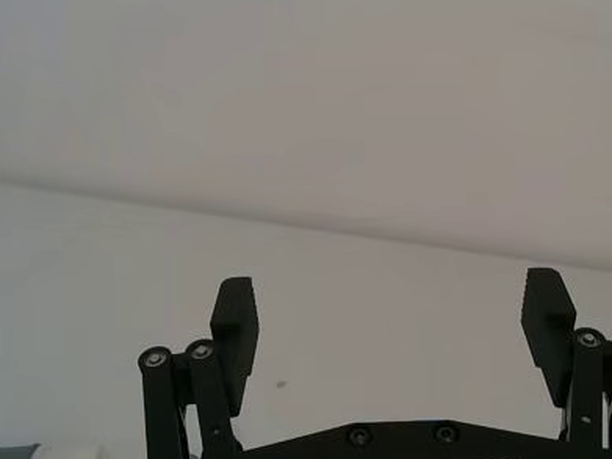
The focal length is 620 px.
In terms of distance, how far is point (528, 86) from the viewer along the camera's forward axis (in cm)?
33.8

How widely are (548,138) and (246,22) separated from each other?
19.3cm

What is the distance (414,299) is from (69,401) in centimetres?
20.1

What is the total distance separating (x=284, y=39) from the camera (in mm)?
372

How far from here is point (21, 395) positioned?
32.9 centimetres

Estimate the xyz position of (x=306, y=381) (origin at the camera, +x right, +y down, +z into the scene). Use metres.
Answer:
(0.001, 0.081, 0.331)

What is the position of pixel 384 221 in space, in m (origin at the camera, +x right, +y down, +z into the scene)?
(0.055, -0.005, 0.424)

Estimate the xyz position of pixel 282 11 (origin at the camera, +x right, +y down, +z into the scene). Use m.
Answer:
(-0.013, -0.128, 0.363)

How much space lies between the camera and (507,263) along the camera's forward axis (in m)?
0.409

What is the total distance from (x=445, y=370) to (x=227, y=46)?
0.234 m

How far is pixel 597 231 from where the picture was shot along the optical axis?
0.377 metres

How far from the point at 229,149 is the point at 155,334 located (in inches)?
5.38

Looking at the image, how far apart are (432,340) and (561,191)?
0.122m

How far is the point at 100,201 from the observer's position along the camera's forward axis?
18.96 inches

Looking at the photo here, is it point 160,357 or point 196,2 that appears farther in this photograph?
point 196,2

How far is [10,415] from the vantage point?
318mm

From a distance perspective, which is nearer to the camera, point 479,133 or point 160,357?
point 160,357

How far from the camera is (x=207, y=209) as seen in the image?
0.465 meters

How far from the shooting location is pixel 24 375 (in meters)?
0.340

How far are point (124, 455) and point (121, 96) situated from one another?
23.7 cm
